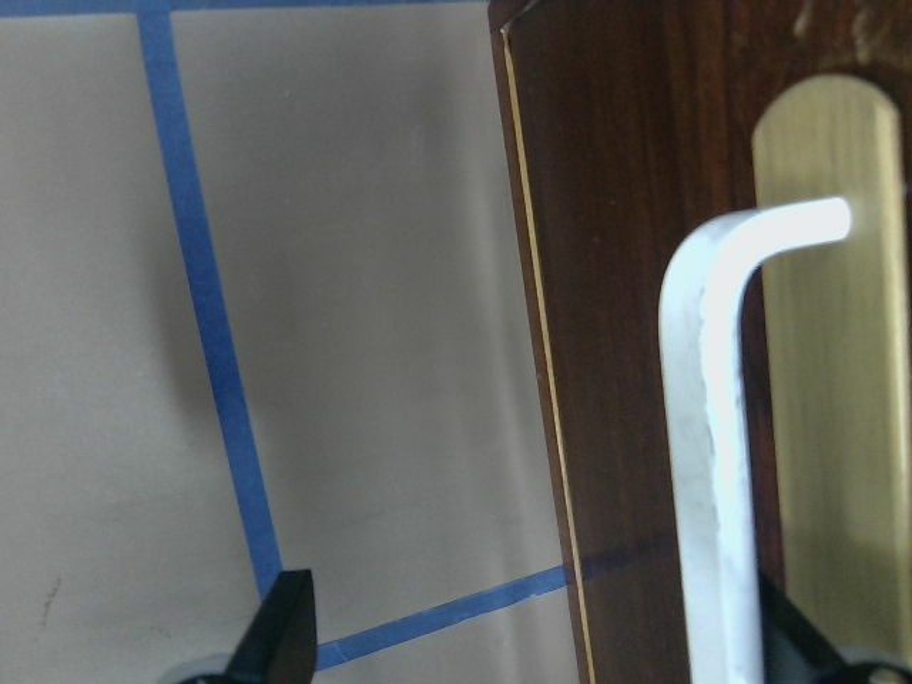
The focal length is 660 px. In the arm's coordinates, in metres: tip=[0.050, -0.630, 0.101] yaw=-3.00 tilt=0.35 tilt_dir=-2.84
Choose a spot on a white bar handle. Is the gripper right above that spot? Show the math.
White bar handle: at (704, 426)
Where the gripper would land: (403, 476)
Offset right in the image ≈ 0.019 m
Offset up in the image ≈ 0.044 m
Image right, in the arm's axes = (cos(yaw), sin(yaw)) = (cos(-3.00), sin(-3.00)) = (-0.990, -0.141)
Image up, in the arm's axes = (-sin(yaw), cos(yaw)) = (0.141, -0.990)
Move = offset right × image right + offset up × image up = 0.019 × (-0.990, -0.141) + 0.044 × (0.141, -0.990) = (-0.013, -0.046) m
Goal = tip + move = (0.050, -0.630) + (-0.013, -0.046) = (0.037, -0.676) m
Length of the move = √((-0.013)² + (-0.046)²) = 0.048 m
Lined up (within 0.02 m)? 0.048 ≥ 0.02, so no
